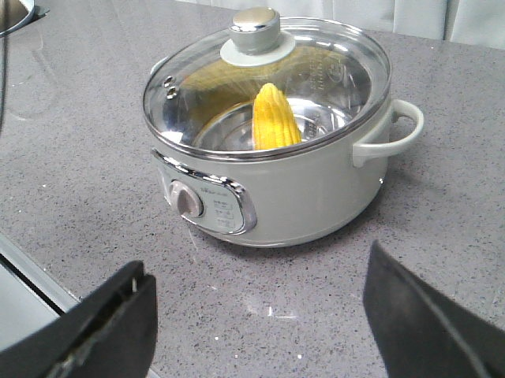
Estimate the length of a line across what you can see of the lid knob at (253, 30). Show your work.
Actual span ≈ 4.5 cm
Opposite edges: (229, 30), (279, 30)
Apparent span = 279 - 229 = 50 px
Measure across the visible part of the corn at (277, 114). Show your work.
Actual span ≈ 4.2 cm
Opposite edges: (253, 117), (292, 113)
Apparent span = √((292 - 253)² + (117 - 113)²) = 39 px
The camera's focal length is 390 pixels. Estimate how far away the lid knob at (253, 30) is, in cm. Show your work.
Distance = focal length × actual span / apparent span = 390 × 4.5 / 50 = 35.1 cm
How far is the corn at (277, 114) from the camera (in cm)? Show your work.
Distance = focal length × actual span / apparent span = 390 × 4.2 / 39 = 42.0 cm
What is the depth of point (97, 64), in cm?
78.3
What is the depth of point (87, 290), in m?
0.402
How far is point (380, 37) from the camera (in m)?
0.683
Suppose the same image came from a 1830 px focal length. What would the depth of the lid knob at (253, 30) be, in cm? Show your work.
Distance = focal length × actual span / apparent span = 1830 × 4.5 / 50 = 164.7 cm
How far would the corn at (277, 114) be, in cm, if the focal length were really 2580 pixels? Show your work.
Distance = focal length × actual span / apparent span = 2580 × 4.2 / 39 = 277.8 cm
